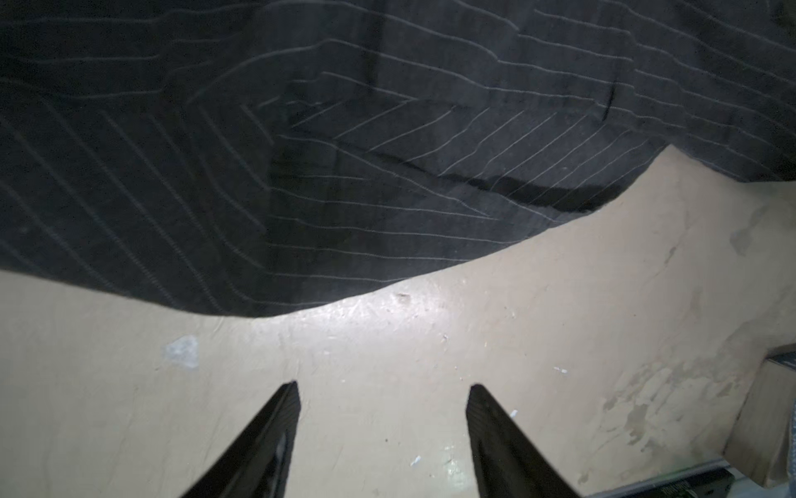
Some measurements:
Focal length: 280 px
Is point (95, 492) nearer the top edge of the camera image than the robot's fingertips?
no

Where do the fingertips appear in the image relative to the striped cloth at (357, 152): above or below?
below

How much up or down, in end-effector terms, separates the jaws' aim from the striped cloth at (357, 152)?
up 63 mm

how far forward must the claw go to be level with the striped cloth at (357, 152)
approx. 79 mm

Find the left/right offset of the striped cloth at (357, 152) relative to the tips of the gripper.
left 10 mm

